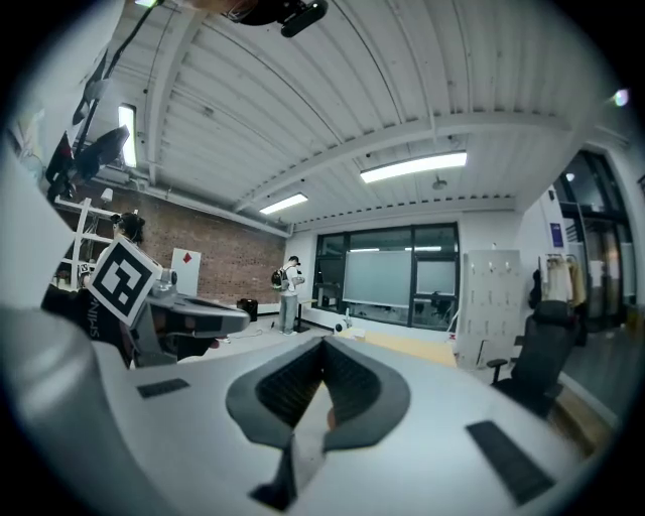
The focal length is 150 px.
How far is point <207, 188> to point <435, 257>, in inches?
189 in.
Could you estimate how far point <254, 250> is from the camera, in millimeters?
3832 mm.
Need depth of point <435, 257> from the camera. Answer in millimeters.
2660 mm.
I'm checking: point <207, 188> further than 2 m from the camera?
Yes.
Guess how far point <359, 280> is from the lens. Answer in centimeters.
356 cm.
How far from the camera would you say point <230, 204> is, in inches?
124 in.
